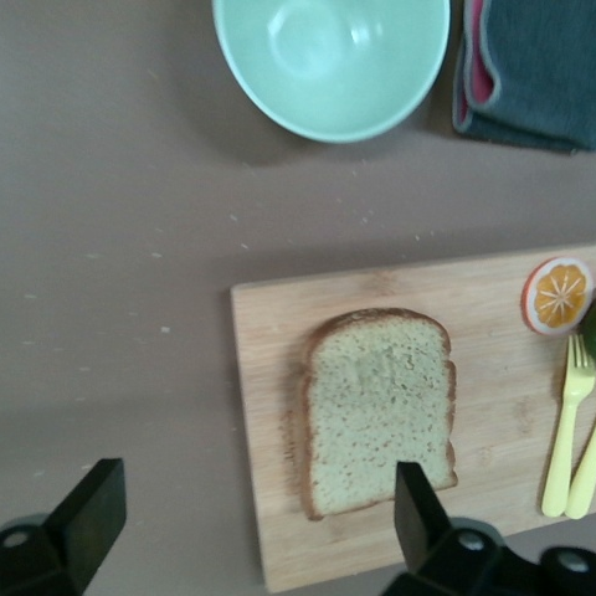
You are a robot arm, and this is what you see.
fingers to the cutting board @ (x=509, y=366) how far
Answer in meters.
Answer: 0.259 m.
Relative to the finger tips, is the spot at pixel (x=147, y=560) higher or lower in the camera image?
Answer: The spot at pixel (x=147, y=560) is lower in the camera image.
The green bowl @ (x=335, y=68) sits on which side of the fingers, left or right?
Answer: Right, that's it.
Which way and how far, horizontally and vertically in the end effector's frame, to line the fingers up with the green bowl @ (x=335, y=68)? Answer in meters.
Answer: Shift 0.035 m to the right and 0.180 m up.
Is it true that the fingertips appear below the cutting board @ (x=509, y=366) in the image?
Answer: Yes.
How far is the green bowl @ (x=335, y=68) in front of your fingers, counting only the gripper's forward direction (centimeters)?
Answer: About 13.7 cm, forward only.
